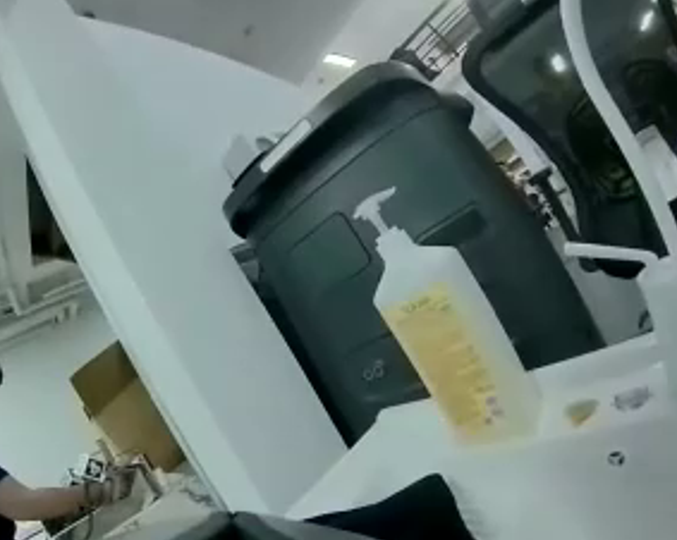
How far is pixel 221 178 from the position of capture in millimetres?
2053

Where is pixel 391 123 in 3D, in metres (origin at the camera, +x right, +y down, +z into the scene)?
(0.101, -0.266, 0.671)

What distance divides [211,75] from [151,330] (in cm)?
263.8

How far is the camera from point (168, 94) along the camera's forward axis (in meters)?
2.172

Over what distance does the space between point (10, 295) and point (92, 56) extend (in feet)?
9.463

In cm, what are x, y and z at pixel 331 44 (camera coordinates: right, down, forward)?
(4.2, -361.1, 559.1)

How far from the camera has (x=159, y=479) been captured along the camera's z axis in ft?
2.380

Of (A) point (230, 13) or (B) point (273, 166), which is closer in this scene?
(B) point (273, 166)

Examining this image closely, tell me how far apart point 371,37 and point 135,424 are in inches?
238.51

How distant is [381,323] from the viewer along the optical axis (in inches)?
28.40

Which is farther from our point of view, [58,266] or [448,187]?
[58,266]

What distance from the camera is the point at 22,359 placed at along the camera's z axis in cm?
240.7

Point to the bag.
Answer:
[419, 514]

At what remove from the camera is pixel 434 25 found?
5061mm

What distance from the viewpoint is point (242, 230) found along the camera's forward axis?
0.823 m

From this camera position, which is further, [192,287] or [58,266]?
[58,266]

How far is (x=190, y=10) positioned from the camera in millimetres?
3422

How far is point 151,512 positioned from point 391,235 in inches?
31.58
